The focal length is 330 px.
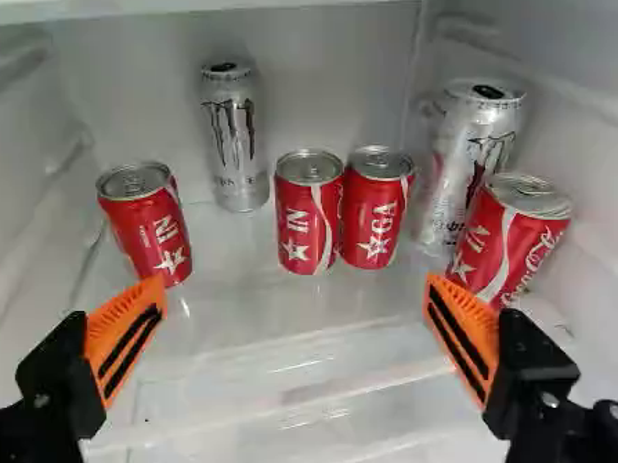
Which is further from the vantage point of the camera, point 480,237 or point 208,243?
point 208,243

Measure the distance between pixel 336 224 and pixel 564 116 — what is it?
182mm

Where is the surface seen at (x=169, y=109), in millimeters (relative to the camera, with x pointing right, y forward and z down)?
(-151, 341, -131)

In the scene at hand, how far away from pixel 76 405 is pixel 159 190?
0.526 ft

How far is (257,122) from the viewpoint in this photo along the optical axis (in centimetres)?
32.4

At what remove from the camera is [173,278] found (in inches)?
11.29

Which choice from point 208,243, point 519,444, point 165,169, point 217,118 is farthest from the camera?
point 208,243

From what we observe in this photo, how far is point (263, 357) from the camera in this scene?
0.256 m

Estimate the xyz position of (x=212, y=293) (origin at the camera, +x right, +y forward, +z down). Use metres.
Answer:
(-0.089, 0.301, 0.057)

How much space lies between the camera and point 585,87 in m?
0.221

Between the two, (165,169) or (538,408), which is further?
(165,169)

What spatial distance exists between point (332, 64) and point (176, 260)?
0.262 meters

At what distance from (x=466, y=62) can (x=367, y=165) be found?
15.6 cm

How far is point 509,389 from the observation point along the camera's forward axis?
11.8 cm

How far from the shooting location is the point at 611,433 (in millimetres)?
102

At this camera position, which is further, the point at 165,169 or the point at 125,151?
the point at 125,151

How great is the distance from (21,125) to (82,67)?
0.104m

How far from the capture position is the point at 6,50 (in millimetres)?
215

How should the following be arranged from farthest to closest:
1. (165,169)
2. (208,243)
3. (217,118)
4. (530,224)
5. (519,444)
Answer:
(208,243) → (217,118) → (165,169) → (530,224) → (519,444)

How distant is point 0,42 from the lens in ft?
0.689

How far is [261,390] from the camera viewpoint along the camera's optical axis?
0.777 feet

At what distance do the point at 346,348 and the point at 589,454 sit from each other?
0.166 m

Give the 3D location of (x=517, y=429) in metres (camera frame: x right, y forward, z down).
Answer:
(0.061, 0.103, 0.058)
